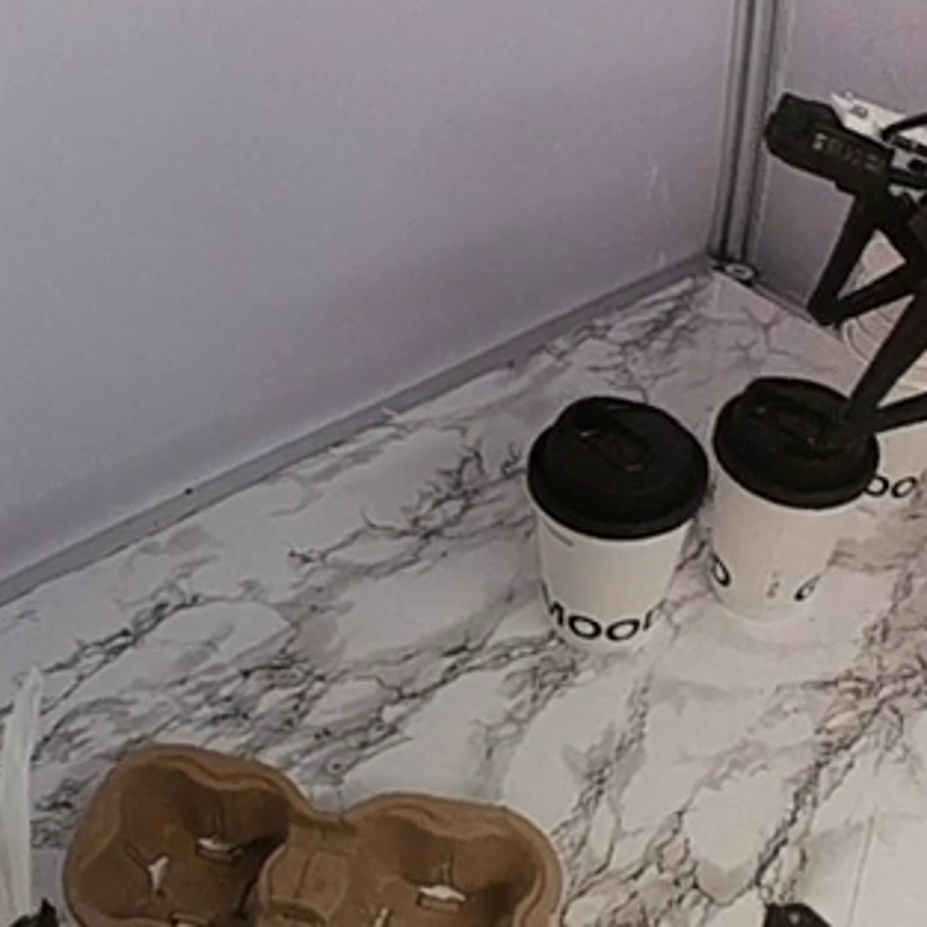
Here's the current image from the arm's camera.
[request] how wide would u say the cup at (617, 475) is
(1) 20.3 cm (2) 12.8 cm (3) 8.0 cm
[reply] 3
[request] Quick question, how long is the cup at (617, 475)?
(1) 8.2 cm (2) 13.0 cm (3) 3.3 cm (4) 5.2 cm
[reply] 2
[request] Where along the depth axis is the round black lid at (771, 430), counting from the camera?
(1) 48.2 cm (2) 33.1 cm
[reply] 1
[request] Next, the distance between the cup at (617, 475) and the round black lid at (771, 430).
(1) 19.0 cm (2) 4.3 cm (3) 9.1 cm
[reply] 3
